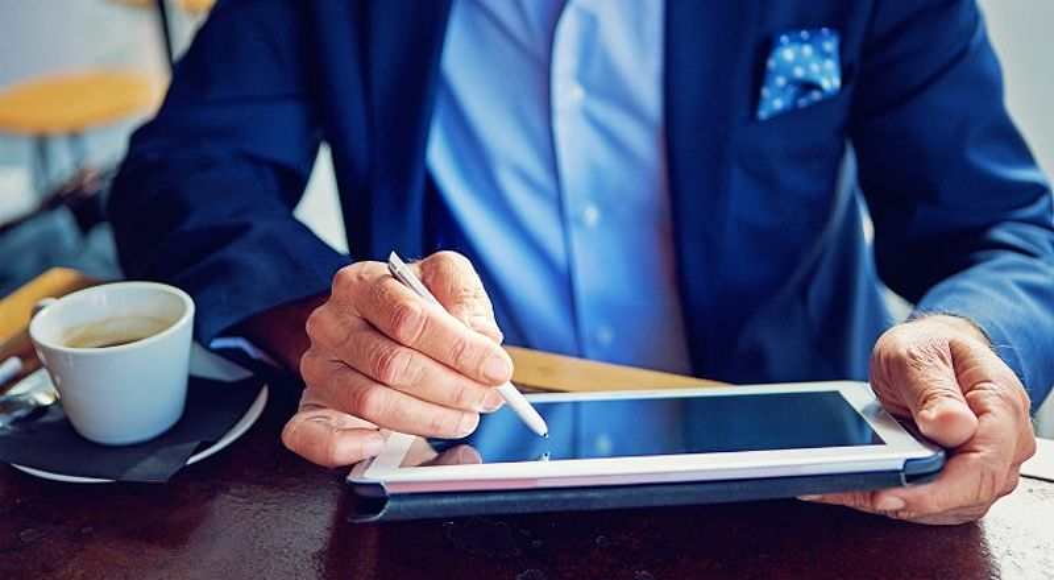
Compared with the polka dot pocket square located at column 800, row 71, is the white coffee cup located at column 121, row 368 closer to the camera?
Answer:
yes
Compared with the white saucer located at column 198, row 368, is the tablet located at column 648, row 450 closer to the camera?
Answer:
yes
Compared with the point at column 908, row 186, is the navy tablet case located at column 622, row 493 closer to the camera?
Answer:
yes
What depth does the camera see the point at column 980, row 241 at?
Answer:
The point at column 980, row 241 has a depth from the camera of 0.816 meters.
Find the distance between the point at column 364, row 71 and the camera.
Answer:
From where the picture was taken, the point at column 364, row 71 is about 0.884 meters away.
